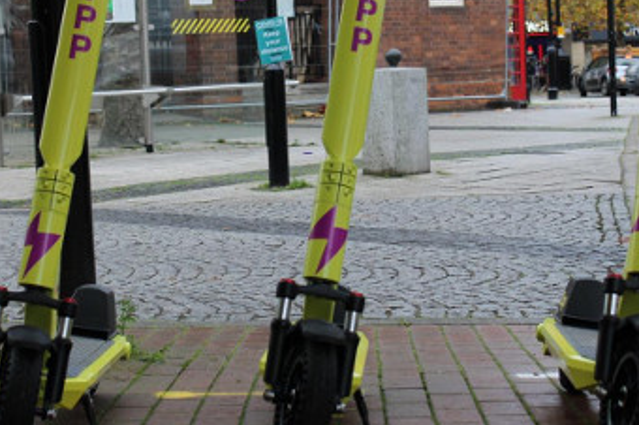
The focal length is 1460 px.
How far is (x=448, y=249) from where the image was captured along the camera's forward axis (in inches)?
346

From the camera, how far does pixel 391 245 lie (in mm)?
8988

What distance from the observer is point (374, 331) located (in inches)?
255

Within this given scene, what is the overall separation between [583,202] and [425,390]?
19.1 ft

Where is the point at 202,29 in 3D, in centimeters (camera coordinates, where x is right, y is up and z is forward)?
(-142, 222, 1763)

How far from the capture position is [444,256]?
8.54 metres

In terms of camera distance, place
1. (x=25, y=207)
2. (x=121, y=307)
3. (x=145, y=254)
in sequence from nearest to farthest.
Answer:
(x=121, y=307) < (x=145, y=254) < (x=25, y=207)

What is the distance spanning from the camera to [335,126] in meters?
4.50

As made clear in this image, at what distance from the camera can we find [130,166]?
581 inches

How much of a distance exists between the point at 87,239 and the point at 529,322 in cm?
202

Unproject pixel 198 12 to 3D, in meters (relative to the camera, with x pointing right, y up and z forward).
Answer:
(-1.46, 2.41, 17.55)

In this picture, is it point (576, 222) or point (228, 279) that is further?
point (576, 222)

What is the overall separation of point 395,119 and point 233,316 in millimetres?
6178

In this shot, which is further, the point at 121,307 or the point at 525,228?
the point at 525,228

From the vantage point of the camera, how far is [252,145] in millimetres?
17591

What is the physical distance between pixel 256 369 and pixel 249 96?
12735mm

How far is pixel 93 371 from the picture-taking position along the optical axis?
4639mm

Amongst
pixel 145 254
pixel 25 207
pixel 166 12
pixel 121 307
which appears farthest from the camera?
pixel 166 12

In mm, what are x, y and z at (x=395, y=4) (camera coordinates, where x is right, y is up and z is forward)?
(1429, 3900, 27481)

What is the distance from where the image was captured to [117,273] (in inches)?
321

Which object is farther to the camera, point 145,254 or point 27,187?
point 27,187

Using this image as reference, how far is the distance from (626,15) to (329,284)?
201 feet

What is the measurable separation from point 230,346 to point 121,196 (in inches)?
246
